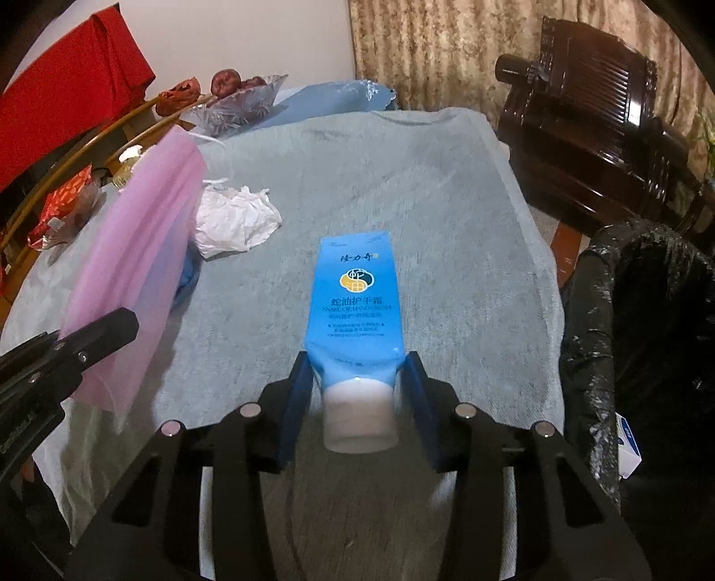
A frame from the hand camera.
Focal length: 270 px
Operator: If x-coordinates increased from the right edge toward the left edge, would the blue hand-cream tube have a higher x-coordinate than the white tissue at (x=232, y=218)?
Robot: no
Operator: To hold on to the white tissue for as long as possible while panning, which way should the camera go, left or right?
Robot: left
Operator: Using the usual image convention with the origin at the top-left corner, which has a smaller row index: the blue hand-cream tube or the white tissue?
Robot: the white tissue
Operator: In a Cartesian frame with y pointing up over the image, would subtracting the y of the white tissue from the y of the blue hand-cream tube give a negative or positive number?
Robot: negative
